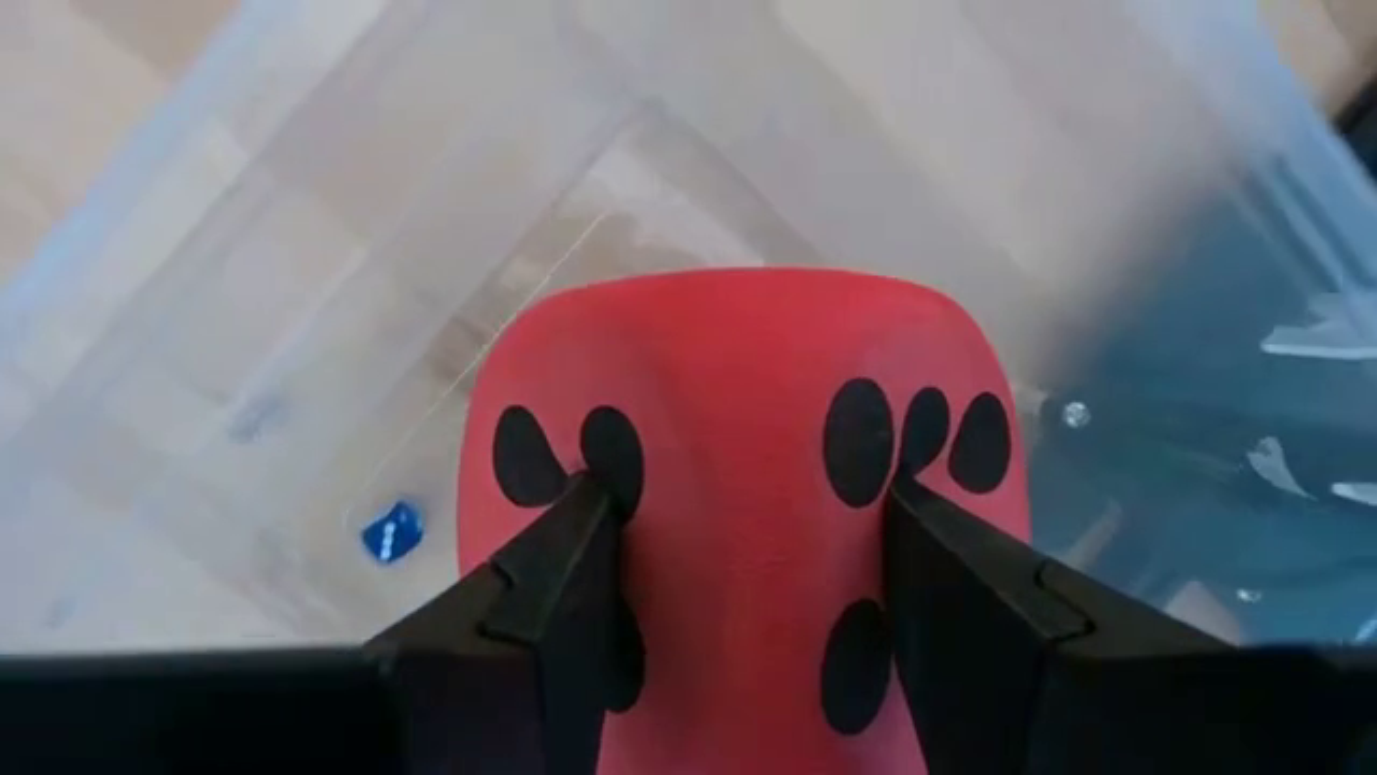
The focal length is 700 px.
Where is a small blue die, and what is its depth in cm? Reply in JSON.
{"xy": [394, 534], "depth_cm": 23.2}
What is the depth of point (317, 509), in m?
0.228
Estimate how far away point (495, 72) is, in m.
0.212
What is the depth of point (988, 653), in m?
0.070
